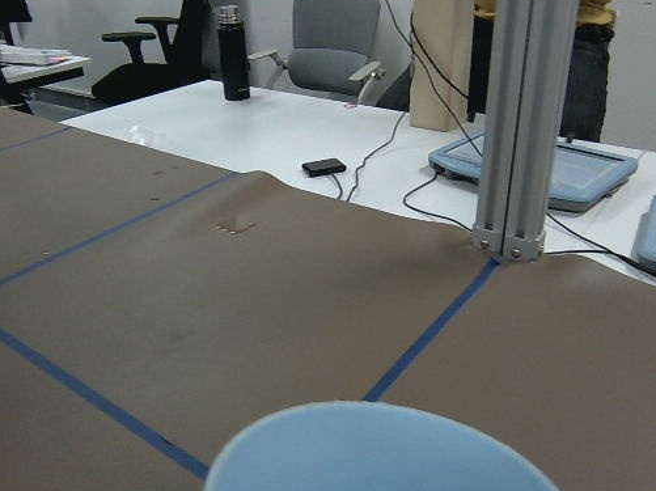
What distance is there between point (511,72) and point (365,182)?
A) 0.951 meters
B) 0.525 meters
B) 0.525 meters
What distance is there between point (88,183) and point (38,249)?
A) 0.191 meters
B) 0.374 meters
A) 0.191 meters
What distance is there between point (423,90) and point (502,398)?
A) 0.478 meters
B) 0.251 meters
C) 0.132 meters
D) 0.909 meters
D) 0.909 meters
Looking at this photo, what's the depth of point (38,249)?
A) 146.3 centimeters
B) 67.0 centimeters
B) 67.0 centimeters
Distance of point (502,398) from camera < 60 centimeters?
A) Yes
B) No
A) Yes
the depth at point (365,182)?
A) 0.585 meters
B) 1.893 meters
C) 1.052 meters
C) 1.052 meters
